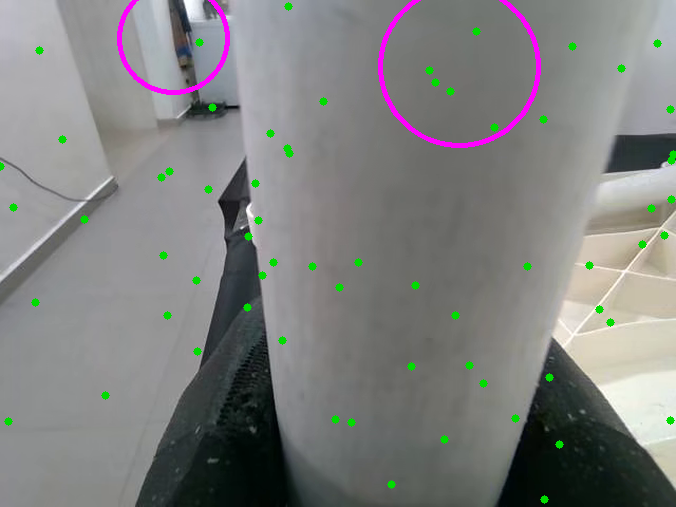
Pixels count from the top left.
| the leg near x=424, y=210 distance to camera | 5 cm |
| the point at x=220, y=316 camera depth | 32 cm |
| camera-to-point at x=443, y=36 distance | 4 cm |
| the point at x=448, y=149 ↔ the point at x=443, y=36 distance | 1 cm |
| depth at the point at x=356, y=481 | 6 cm |
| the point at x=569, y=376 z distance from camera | 7 cm |
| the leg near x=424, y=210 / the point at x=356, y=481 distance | 4 cm |
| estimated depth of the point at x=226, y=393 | 6 cm |
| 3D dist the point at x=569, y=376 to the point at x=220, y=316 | 29 cm |
